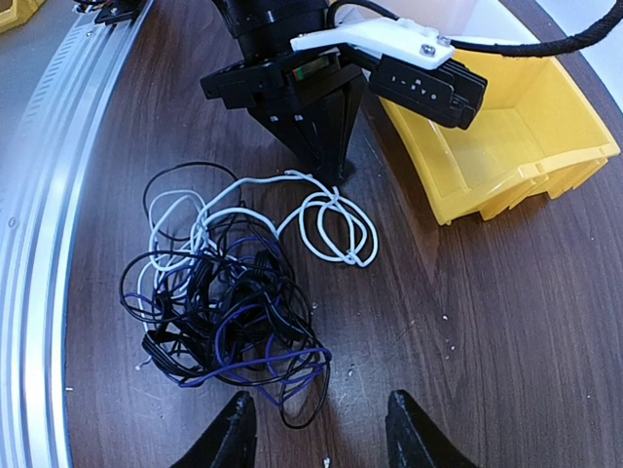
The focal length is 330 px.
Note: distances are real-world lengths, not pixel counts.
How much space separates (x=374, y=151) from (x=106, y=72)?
0.302 metres

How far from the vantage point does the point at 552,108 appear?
0.244 metres

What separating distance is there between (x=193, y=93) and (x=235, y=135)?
0.072 m

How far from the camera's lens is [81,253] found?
0.209 meters

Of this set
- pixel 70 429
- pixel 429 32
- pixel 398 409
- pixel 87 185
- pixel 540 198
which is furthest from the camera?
pixel 540 198

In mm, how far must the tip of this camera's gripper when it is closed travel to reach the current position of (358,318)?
119

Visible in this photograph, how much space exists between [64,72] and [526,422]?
0.575m

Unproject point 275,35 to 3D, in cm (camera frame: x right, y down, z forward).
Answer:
(-2.1, -10.4, 15.3)

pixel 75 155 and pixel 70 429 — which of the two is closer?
pixel 70 429

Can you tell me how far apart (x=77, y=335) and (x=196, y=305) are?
108 millimetres

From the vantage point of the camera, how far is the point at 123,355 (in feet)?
0.608

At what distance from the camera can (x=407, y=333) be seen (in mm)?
205

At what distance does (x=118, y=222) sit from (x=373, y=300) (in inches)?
7.70

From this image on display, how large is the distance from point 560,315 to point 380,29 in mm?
249

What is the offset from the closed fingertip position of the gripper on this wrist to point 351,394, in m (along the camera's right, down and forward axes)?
(0.021, 0.046, 0.096)

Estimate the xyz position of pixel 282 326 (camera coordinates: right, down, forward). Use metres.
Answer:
(-0.017, 0.048, 0.164)

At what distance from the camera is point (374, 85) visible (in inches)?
5.68

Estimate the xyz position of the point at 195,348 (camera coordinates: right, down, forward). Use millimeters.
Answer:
(-68, 65, 170)

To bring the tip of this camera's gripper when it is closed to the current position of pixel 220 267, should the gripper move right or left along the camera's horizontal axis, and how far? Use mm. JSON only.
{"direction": "left", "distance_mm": 60}

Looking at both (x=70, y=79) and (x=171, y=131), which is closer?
(x=171, y=131)

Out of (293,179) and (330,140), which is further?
(293,179)

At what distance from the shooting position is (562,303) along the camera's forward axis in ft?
0.716

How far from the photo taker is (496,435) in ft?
0.583

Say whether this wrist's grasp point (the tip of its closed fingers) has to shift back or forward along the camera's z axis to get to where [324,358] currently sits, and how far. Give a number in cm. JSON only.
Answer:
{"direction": "forward", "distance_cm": 10.1}

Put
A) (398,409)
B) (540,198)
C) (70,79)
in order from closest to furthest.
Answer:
(398,409)
(540,198)
(70,79)

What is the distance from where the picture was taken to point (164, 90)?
0.276 metres

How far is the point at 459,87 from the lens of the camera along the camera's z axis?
0.415 ft
